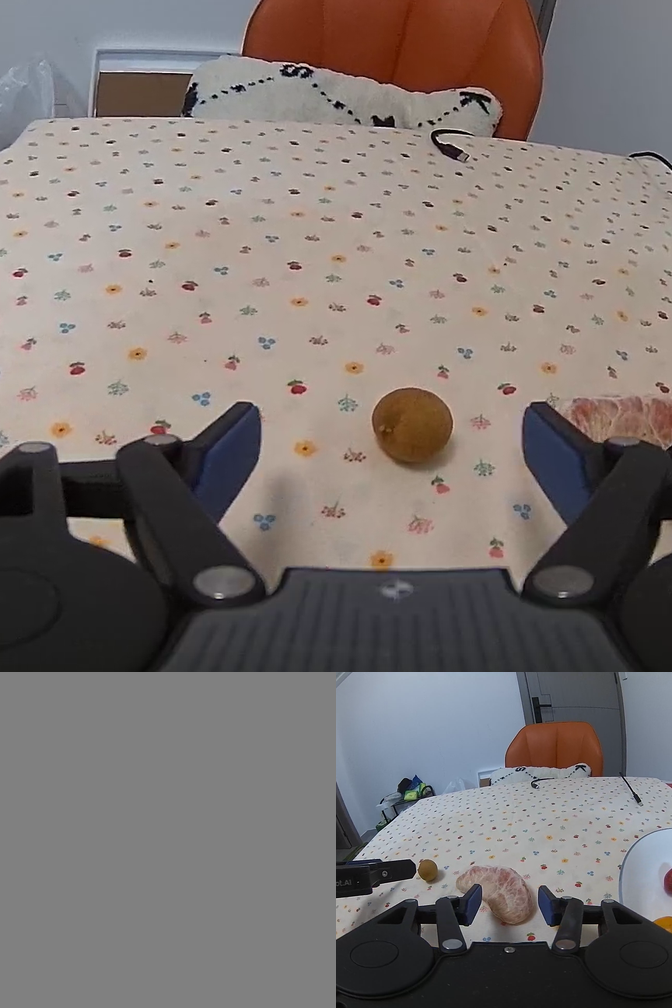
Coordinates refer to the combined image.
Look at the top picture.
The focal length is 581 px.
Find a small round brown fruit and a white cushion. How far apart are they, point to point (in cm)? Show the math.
Small round brown fruit: at (413, 425), depth ≈ 19.5 cm
White cushion: at (338, 98), depth ≈ 83.4 cm
Difference across the image ≈ 32.8 cm
Depth difference = 83.4 - 19.5 = 63.9 cm
Distance = √(difference across the image² + depth difference²) = √(32.8² + 63.9²) = 71.8 cm
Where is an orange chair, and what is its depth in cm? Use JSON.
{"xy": [394, 28], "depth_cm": 91.4}
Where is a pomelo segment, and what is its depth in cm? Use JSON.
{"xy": [633, 413], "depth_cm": 21.8}
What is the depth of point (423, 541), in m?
0.18
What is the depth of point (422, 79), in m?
0.93
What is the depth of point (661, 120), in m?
1.31
